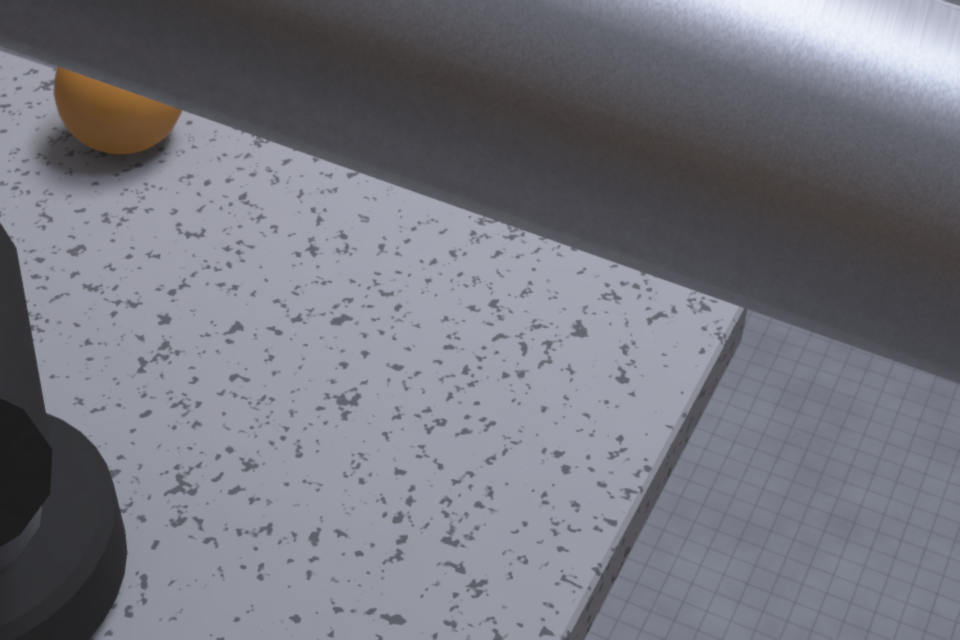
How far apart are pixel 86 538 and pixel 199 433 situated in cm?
8.9

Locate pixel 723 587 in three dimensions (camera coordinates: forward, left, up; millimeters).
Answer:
(1359, -224, -246)

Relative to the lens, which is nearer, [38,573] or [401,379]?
[38,573]

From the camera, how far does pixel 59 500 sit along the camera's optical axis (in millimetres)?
514

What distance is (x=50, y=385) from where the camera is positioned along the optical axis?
0.601 metres

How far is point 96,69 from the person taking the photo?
0.297 metres

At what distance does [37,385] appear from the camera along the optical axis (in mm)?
450

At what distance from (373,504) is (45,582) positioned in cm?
12.6

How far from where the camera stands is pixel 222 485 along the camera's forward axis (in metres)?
0.565

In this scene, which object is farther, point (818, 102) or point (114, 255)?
point (114, 255)

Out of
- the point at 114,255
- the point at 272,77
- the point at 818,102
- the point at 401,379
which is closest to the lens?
the point at 818,102

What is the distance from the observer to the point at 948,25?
0.862 feet

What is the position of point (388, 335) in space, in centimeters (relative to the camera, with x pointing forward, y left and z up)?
(62.4, 3.9, -0.7)

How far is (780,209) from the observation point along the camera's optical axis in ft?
0.851

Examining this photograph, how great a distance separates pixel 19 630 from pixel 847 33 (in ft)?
1.122

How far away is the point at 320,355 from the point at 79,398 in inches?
3.88

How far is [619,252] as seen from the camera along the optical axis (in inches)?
11.10

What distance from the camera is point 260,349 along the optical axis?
2.025ft

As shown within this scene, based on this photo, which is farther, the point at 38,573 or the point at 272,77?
the point at 38,573

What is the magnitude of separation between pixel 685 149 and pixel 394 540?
316 mm

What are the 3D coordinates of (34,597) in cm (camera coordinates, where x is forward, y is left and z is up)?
(48.5, 14.6, -9.1)

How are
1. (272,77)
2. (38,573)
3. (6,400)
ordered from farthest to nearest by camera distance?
(38,573) > (6,400) > (272,77)
